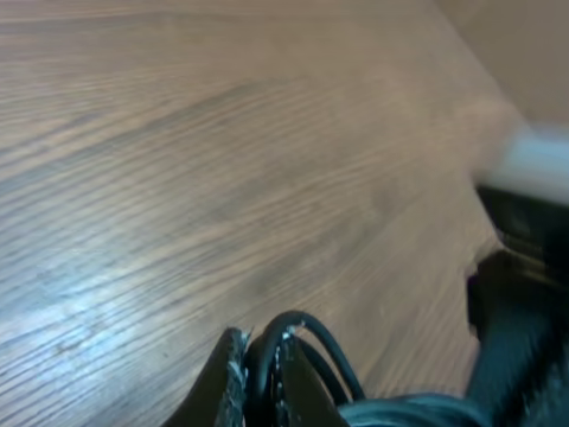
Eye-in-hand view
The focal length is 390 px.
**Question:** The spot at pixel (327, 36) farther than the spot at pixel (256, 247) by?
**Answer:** About 20.6 centimeters further away.

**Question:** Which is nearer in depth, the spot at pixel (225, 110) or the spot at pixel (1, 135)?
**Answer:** The closer one is the spot at pixel (1, 135).

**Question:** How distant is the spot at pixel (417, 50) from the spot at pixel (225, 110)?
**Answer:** Around 43.0 centimeters, point to point.

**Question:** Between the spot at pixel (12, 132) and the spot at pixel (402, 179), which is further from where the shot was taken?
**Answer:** Probably the spot at pixel (402, 179).

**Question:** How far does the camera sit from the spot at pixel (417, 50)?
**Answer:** That's 64.7 centimeters.

